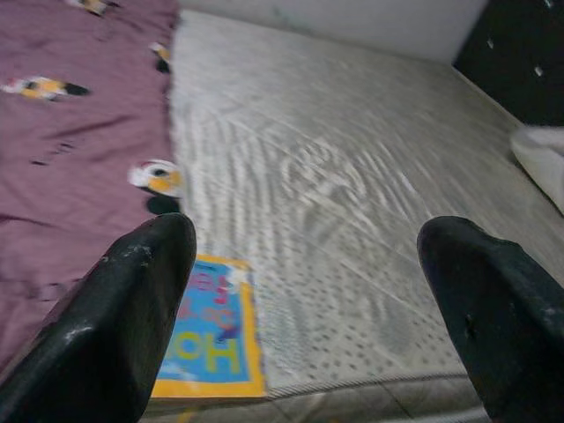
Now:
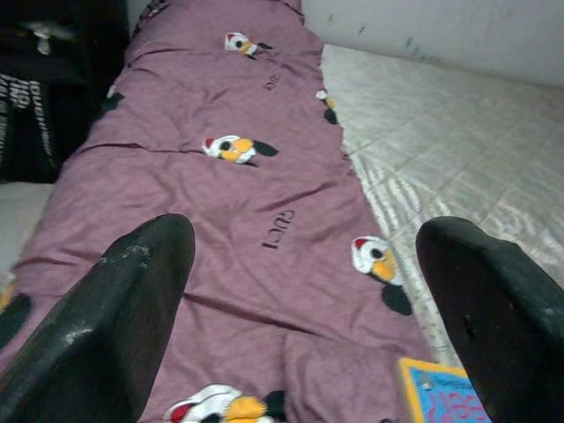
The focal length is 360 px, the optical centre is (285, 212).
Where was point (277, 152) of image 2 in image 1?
[88, 92]
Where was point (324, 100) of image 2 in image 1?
[157, 52]
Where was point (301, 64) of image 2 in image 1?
[149, 23]
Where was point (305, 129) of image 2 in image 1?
[128, 76]
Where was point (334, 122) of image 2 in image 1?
[164, 72]
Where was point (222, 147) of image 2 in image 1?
[27, 86]
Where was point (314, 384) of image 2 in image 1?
[13, 255]
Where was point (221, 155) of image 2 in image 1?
[22, 92]
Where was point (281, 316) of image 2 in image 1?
[23, 215]
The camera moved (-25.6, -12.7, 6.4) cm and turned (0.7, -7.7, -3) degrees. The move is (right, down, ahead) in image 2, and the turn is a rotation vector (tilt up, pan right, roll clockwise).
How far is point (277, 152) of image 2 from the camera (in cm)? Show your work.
In image 1: (88, 92)
Lens distortion: small
With the camera's turn undone = (88, 92) rotated by (-0.7, 7.7, 3) degrees = (153, 96)
Shift in x = 153 − 277 = -124 px
Pixels from centre = 153 − 285 = -132 px
Depth = (focal length × move right − pixels from centre × move ahead) / shift = (360 × (-25.6) − (-132) × 6.4) / (-124) = (-9216 − (-844.8)) / (-124) = -8371.2 / (-124) = 67.5 cm
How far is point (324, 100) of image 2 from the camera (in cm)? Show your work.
In image 1: (157, 52)
Lens distortion: small
With the camera's turn undone = (157, 52) rotated by (-0.7, 7.7, 3) degrees = (218, 58)
Shift in x = 218 − 324 = -106 px
Pixels from centre = 218 − 285 = -67 px
Depth = (focal length × move right − pixels from centre × move ahead) / shift = (360 × (-25.6) − (-67) × 6.4) / (-106) = (-9216 − (-428.8)) / (-106) = -8787.2 / (-106) = 82.9 cm
